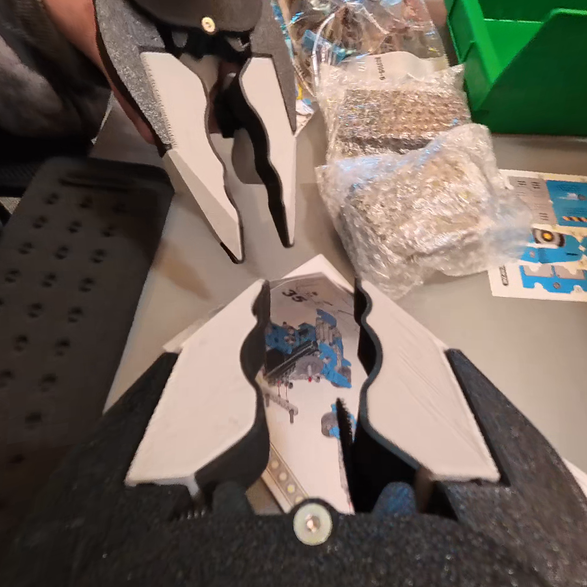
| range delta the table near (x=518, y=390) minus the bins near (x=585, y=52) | -3 cm. |
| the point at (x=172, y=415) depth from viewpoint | 7 cm. |
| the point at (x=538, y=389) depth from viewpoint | 21 cm. |
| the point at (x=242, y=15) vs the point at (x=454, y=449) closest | The point at (x=454, y=449). |
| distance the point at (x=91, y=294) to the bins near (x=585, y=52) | 39 cm. |
